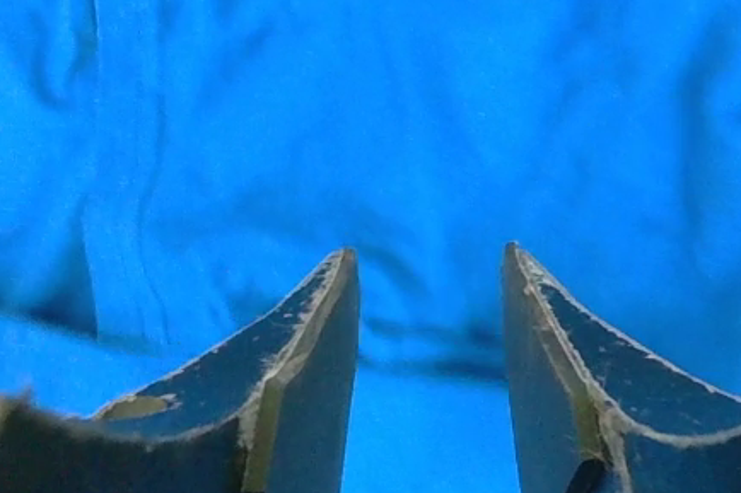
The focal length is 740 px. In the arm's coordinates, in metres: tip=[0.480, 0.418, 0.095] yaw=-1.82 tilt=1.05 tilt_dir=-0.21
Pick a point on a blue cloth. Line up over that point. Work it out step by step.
Blue cloth: pixel (367, 14)
Where the gripper would land: (445, 277)
Error right in the image: about -0.023 m
Error up in the image: about 0.078 m
Image right, in the arm's axes = (cos(yaw), sin(yaw)) = (cos(-1.82), sin(-1.82)) = (-0.247, -0.969)
Image up, in the arm's axes = (-sin(yaw), cos(yaw)) = (0.969, -0.247)
Move = error right * image right + error up * image up = -0.023 * (-0.247, -0.969) + 0.078 * (0.969, -0.247) = (0.081, 0.003) m
New position = tip + move = (0.480, 0.418) + (0.081, 0.003) = (0.561, 0.421) m
Length of the move = sqrt(0.081^2 + 0.003^2) = 0.081 m
Lined up already (within 0.02 m)? 0.081 >= 0.02, so no
